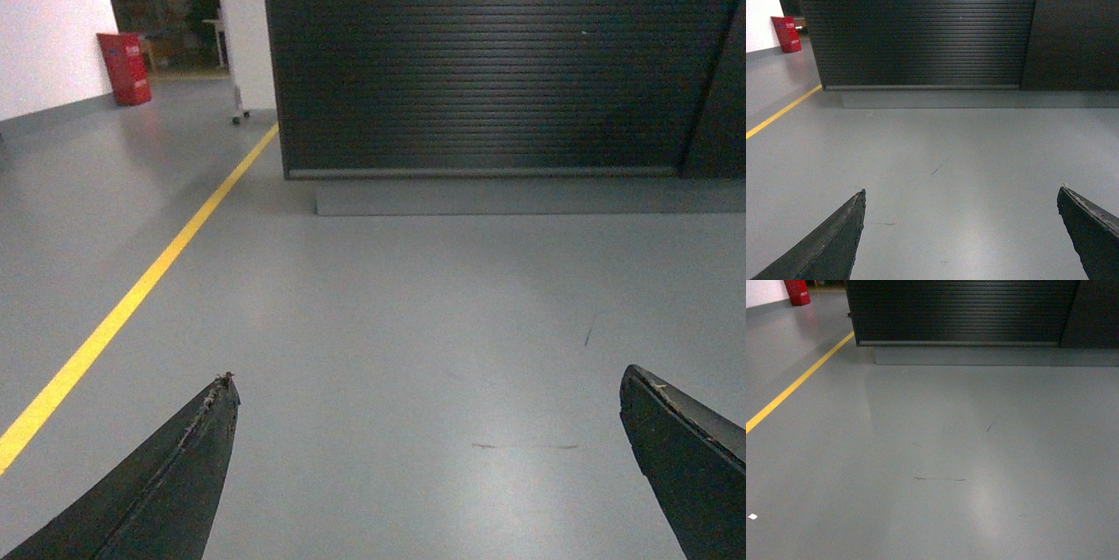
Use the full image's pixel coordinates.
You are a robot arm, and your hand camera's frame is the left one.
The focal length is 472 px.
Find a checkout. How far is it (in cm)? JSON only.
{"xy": [489, 89], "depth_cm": 145.7}
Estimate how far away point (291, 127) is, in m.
1.54
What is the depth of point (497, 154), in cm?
156.1
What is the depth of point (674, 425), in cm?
8.1
